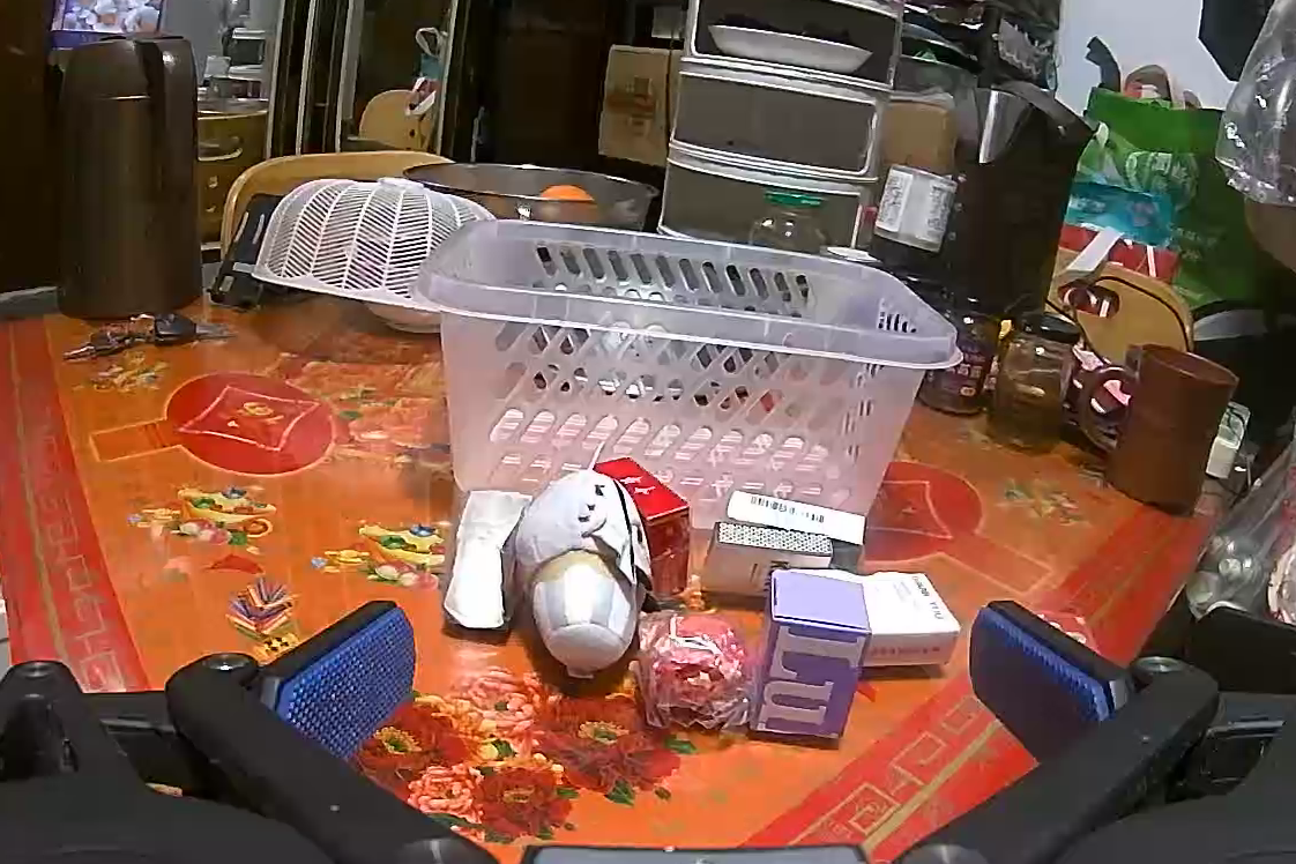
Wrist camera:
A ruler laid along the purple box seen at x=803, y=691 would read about 6.5 cm.
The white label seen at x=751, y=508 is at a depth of 43.1 cm.
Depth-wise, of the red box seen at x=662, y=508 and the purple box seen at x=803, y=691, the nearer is the purple box.
